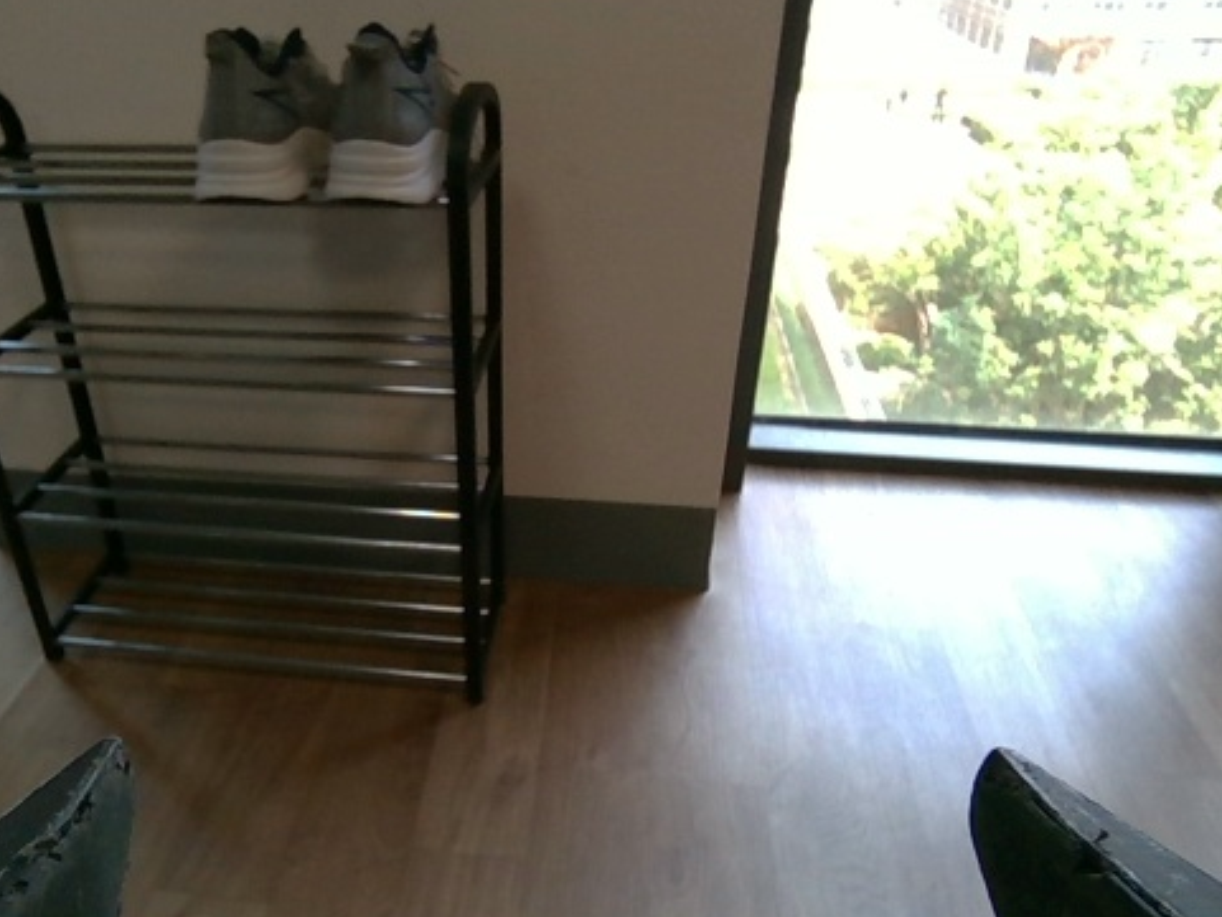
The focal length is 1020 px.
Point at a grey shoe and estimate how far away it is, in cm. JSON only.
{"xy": [270, 92], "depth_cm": 78.8}
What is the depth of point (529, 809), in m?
0.878
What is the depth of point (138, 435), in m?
1.154
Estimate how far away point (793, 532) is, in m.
1.243
